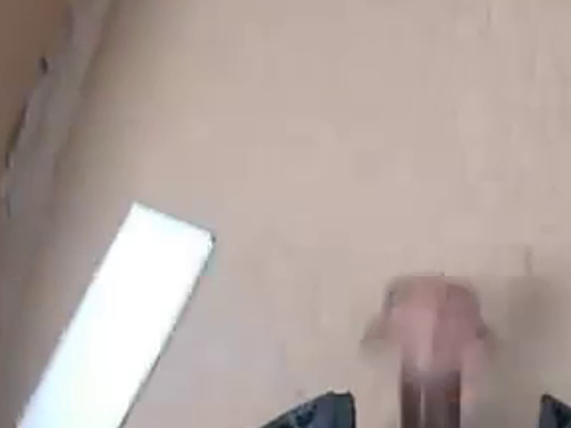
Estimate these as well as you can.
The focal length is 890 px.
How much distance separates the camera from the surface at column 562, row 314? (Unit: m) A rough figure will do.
0.18 m.

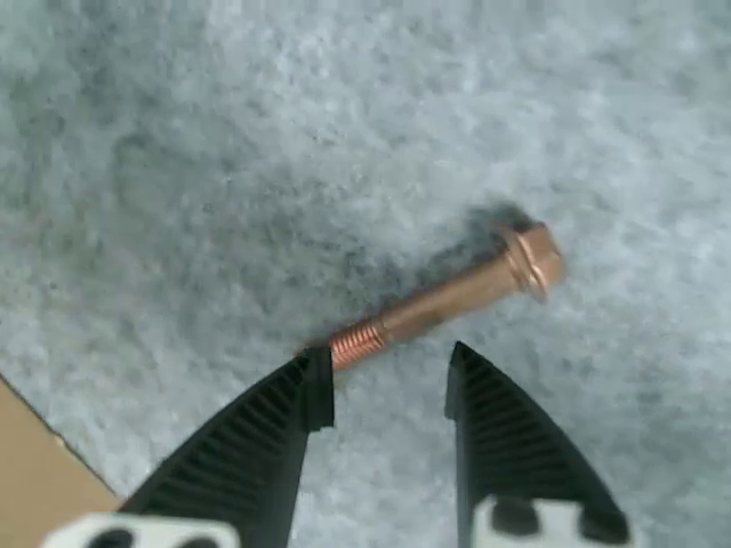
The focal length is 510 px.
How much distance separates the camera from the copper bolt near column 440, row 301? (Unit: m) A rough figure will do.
0.13 m.

